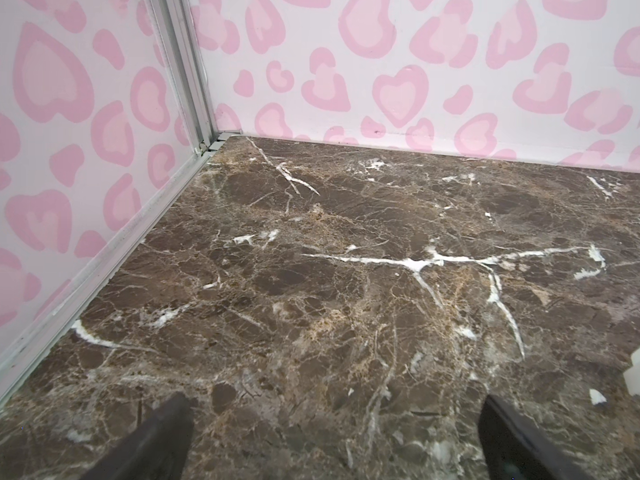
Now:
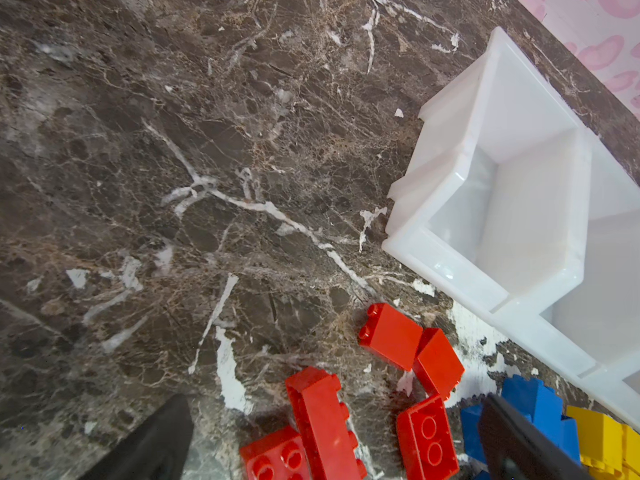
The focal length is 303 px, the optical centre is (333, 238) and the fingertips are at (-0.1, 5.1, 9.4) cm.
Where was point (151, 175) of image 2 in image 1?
out of view
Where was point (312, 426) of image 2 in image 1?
out of view
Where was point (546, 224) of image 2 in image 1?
out of view
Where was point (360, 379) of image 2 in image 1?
out of view
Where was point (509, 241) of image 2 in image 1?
out of view
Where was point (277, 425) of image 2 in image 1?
out of view
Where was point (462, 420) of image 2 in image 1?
out of view
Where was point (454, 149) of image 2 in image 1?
out of view
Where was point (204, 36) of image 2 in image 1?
[336, 412]
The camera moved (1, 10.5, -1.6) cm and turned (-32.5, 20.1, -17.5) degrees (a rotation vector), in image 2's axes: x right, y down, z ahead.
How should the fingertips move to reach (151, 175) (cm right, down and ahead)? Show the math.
Same point in image 1: out of view, so can't triangulate
Depth ≈ 17.8 cm
Right of the camera ≈ -10.7 cm
Down from the camera ≈ -3.5 cm
Offset = (right, down, depth) - fingertips = (-10.7, -3.5, 17.8) - (-0.1, 5.1, 9.4) = (-10.6, -8.6, 8.4) cm
Between the fingers? no
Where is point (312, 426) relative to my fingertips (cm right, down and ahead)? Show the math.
Same point in image 1: out of view, so can't triangulate
Depth ≈ 16.3 cm
Right of the camera ≈ -1.1 cm
Down from the camera ≈ 9.5 cm
Offset = (right, down, depth) - fingertips = (-1.1, 9.5, 16.3) - (-0.1, 5.1, 9.4) = (-1.0, 4.4, 6.9) cm
Between the fingers? no
